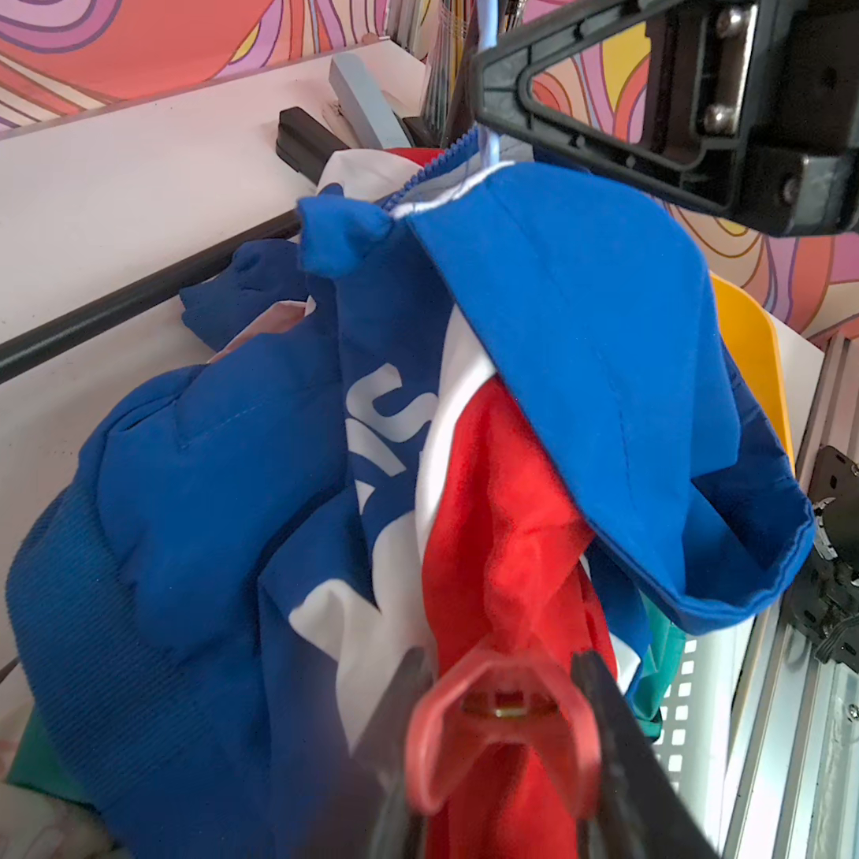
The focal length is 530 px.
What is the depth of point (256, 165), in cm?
52.3
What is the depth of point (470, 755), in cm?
8.0
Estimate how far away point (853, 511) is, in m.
0.422
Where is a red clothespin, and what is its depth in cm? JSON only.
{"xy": [505, 699], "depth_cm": 8.3}
